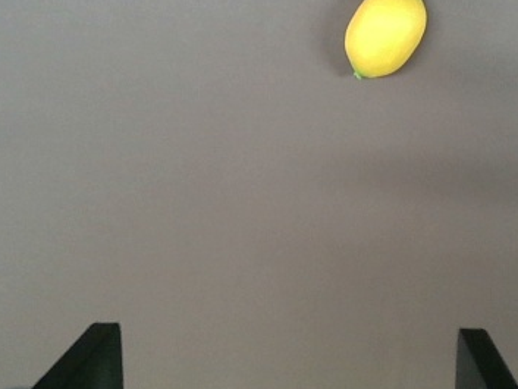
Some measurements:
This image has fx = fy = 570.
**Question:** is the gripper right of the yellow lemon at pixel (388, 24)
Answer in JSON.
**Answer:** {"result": false}

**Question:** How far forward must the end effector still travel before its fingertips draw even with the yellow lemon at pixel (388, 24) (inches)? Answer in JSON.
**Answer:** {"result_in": 13.2}

